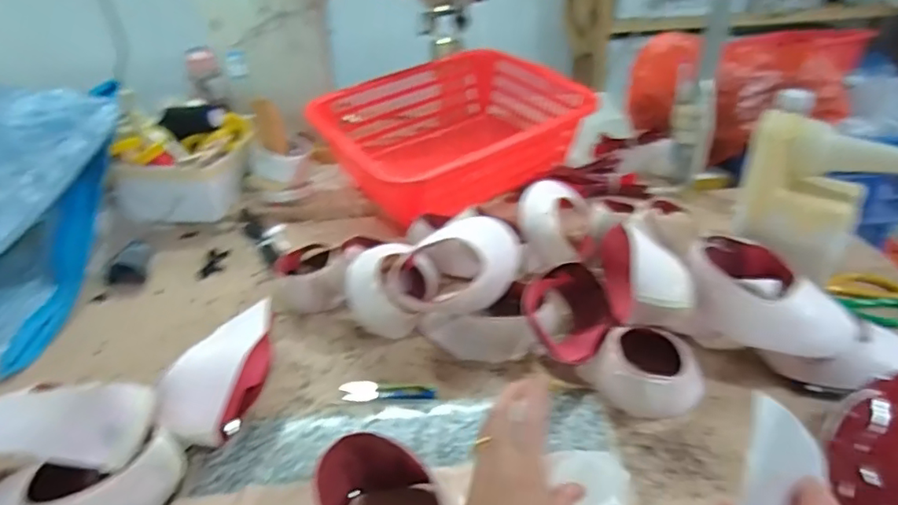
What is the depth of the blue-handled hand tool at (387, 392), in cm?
61.7
